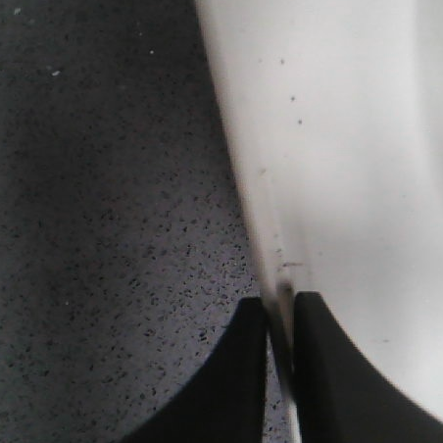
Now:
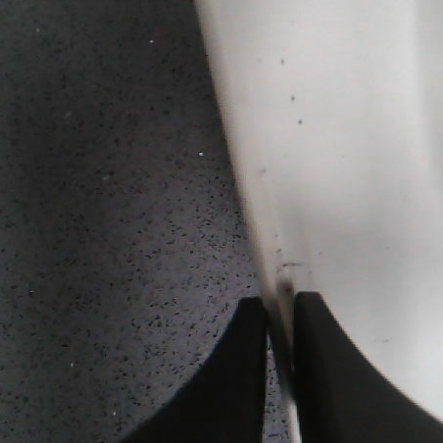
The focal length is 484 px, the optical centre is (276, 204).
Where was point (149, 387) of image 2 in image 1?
[102, 279]
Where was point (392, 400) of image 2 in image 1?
on the gripper
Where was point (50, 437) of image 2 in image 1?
[2, 326]
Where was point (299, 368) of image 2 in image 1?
on the gripper
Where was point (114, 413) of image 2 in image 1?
[66, 303]
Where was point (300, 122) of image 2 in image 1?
moved
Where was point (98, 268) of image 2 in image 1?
[50, 163]
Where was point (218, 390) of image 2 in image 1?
on the gripper
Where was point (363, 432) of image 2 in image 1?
on the gripper
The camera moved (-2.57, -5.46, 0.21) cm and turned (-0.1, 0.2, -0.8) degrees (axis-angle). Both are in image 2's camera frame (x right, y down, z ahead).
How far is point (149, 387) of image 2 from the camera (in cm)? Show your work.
Match in image 1: (102, 279)
Lens distortion: small
Corrected for the turn = (102, 279) rotated by (0.1, -0.2, 0.8) degrees = (99, 276)
Parallax in y = 276 − 387 = -111 px
Pixels from centre = 276 − 204 = 72 px
Depth = (focal length × move down − pixels from centre × move ahead) / parallax = (484 × (-5.46) − 72 × 0.21) / (-111) = (-2642.64 − 15.12) / (-111) = -2657.76 / (-111) = 23.9 cm
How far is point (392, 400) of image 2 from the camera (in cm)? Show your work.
Match in image 1: it moves with the camera, so can't triangulate
Estimated depth ≈ 7.4 cm
